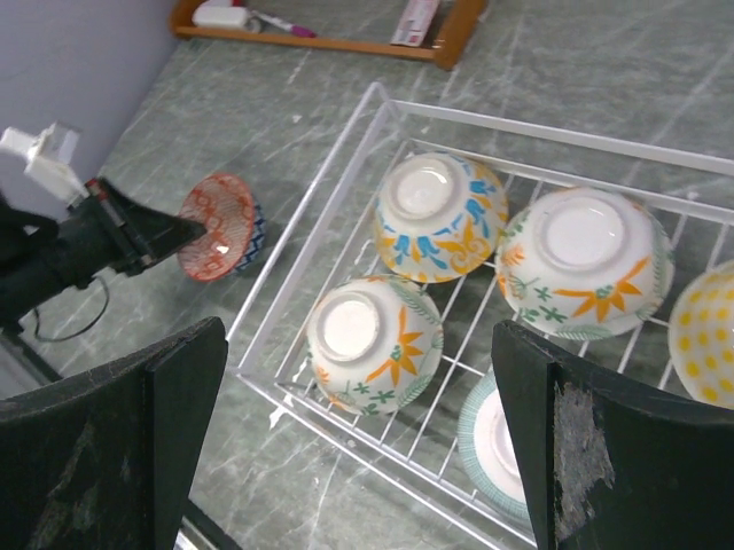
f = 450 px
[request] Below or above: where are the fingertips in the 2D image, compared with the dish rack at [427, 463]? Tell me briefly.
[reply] The fingertips appear above the dish rack at [427, 463] in the 2D image.
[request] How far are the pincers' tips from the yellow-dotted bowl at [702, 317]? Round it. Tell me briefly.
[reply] Estimated at 24cm.
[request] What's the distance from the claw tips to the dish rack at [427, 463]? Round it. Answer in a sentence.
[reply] It measures 27cm.
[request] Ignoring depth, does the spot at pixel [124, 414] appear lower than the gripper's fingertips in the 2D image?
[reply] Yes.
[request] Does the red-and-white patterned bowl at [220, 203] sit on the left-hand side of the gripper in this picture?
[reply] Yes
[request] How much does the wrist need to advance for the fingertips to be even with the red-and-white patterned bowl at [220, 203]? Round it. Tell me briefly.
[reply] 30cm in the pointing direction.
